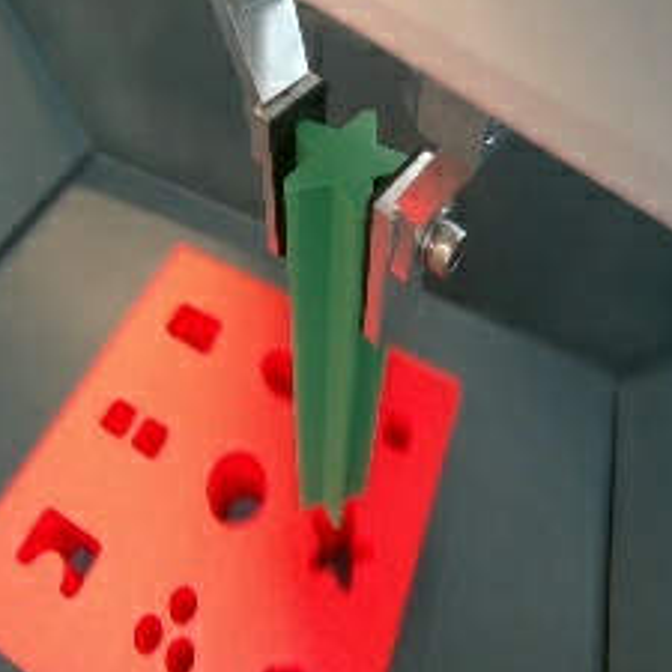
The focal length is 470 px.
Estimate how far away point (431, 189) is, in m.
0.11
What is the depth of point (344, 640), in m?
0.25
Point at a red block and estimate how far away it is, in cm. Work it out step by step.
Pixel: (153, 562)
Edges: (42, 441), (397, 619)
Apparent span = √((397 - 42)² + (619 - 441)²) = 397 px
Actual span ≈ 22.9 cm
Distance from the camera = focal length · actual span / apparent span = 470 · 22.9 / 397 = 27.1 cm
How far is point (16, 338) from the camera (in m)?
0.38
